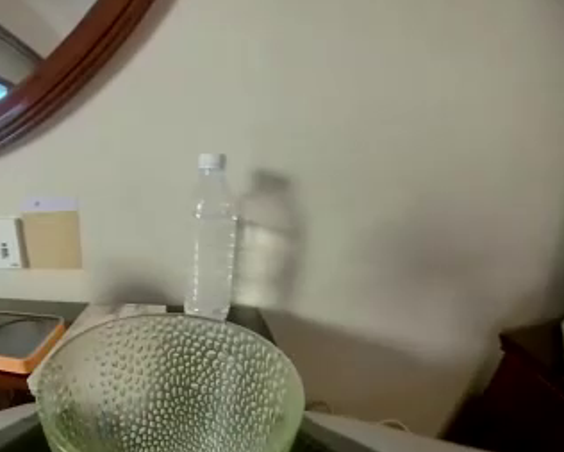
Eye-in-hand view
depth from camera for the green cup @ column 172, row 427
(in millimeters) 93 millimetres
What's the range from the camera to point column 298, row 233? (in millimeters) 430 millimetres
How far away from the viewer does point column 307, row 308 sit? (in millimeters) 458 millimetres
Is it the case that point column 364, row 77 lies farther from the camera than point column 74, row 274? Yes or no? yes
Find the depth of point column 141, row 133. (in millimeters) 336 millimetres
